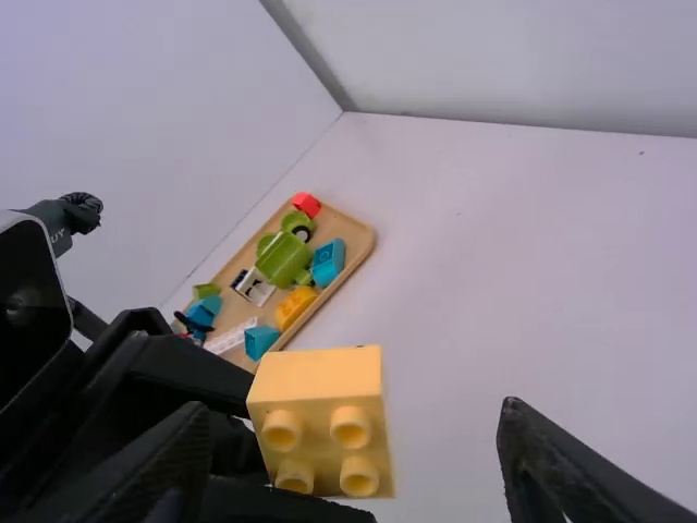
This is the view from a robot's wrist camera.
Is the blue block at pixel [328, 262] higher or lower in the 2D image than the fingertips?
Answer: higher
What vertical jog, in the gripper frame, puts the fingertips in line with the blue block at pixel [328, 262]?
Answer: 13.9 centimeters down
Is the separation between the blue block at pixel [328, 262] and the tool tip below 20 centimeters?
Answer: no
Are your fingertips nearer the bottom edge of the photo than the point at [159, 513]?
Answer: no
